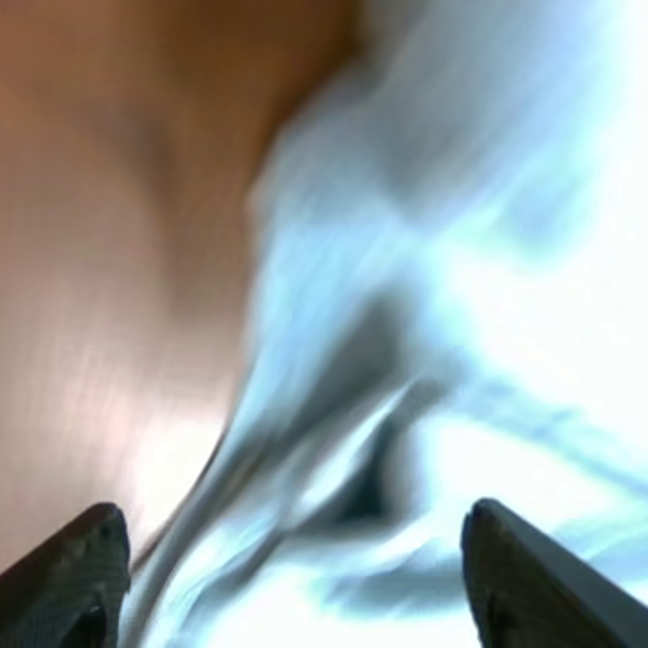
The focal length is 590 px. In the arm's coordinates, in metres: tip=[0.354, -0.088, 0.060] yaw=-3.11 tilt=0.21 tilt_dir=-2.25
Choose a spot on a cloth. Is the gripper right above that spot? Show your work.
Cloth: at (562, 314)
Spot straight below the gripper: (258, 371)
Error right in the picture ≈ 0.088 m
Error up in the picture ≈ 0.014 m
Picture right, in the arm's axes = (cos(yaw), sin(yaw)) = (cos(-3.11), sin(-3.11)) = (-1.000, -0.032)
Picture up, in the arm's axes = (-sin(yaw), cos(yaw)) = (0.032, -1.000)
Move = error right × picture right + error up × picture up = 0.088 × (-1.000, -0.032) + 0.014 × (0.032, -1.000) = (-0.088, -0.017) m
Goal = tip + move = (0.354, -0.088) + (-0.088, -0.017) = (0.266, -0.105) m
Distance to move = √((-0.088)² + (-0.017)²) = 0.090 m
Lined up (within 0.02 m)? 0.090 ≥ 0.02, so no
